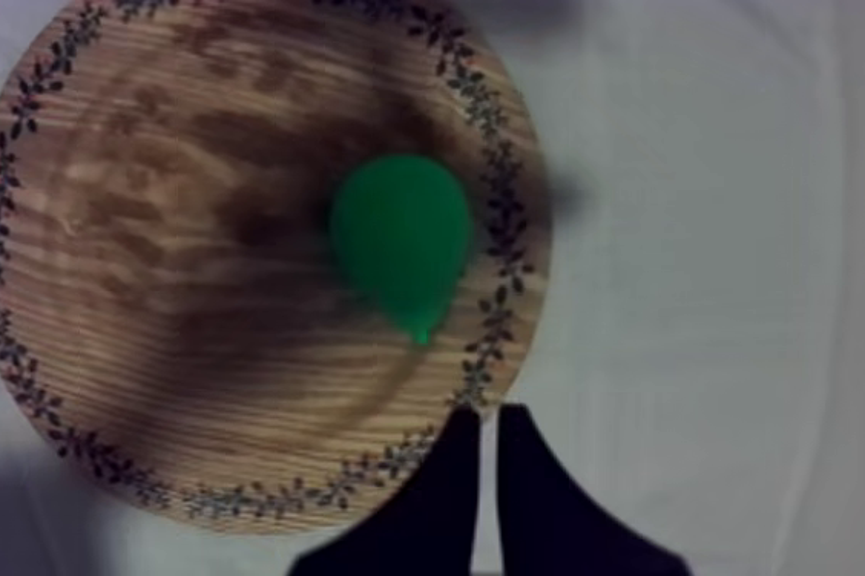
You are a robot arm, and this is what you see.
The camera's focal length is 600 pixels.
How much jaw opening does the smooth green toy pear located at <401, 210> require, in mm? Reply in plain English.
To fit around the smooth green toy pear located at <401, 210>, the fingers should spread 62 millimetres.
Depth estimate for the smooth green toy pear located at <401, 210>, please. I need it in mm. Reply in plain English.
The distance between the lens and the smooth green toy pear located at <401, 210> is 236 millimetres.
